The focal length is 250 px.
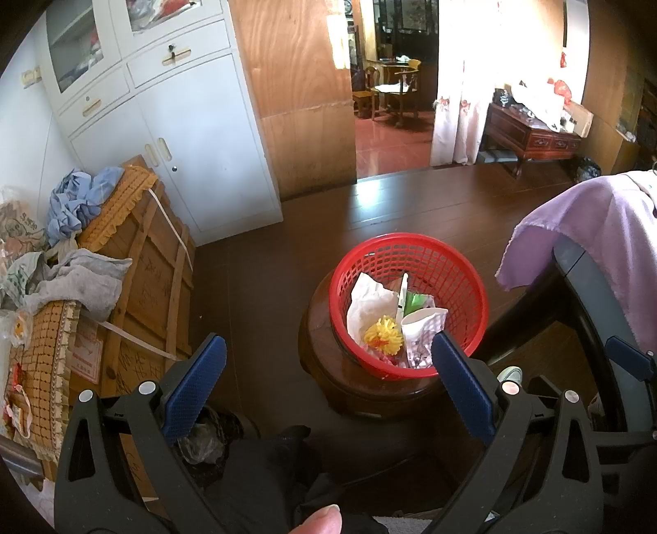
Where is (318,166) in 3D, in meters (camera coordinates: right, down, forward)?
(-0.067, -0.586, 1.451)

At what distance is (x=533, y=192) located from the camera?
128.6cm

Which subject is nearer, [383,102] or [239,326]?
[239,326]

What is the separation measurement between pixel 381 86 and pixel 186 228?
268.2 cm

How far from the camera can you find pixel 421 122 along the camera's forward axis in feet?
7.783

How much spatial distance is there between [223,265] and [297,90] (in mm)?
949

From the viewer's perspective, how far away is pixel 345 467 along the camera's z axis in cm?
57.5

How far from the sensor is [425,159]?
181.3 cm

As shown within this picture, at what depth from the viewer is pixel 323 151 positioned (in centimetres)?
138.4

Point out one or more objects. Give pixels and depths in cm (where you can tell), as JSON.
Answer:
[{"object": "wooden crate", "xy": [140, 296], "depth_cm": 60.0}, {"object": "patterned white packet", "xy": [419, 333], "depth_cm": 30.0}, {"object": "doorway", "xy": [390, 103], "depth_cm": 252.8}, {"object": "yellow pompom", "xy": [384, 339], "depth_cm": 30.5}, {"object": "red mesh basket", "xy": [452, 263]}, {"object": "round dark wooden stool", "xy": [325, 370], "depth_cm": 42.4}]

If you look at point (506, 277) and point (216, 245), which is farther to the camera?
point (216, 245)

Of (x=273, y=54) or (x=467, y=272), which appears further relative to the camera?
(x=273, y=54)

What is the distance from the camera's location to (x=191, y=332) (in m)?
0.884

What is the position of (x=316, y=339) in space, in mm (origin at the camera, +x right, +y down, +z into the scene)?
(-23, 141, 455)

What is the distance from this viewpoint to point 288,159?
136.4cm

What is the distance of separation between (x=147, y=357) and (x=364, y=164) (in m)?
1.801

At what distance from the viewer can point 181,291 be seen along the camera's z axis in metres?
0.895

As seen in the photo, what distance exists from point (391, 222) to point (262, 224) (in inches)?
25.15
